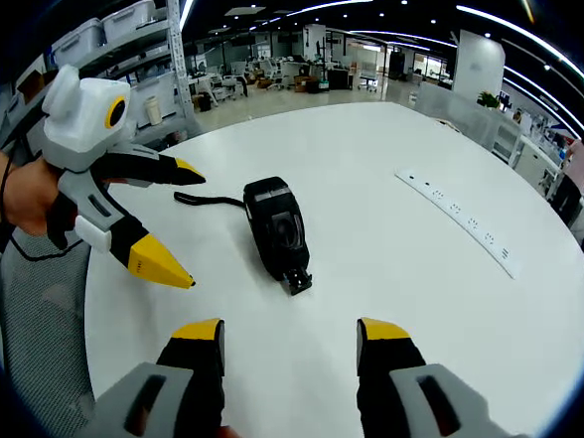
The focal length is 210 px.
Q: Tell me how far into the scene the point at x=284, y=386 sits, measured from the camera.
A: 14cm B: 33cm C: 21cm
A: A
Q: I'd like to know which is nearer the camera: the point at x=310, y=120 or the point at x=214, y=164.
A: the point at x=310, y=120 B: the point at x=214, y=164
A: B
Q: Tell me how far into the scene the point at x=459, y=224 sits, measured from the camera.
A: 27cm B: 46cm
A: A
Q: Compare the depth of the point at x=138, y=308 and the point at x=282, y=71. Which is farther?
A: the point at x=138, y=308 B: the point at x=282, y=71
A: B
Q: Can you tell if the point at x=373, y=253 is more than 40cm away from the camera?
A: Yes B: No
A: B
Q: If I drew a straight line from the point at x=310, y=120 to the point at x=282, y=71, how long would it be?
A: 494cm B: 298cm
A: A
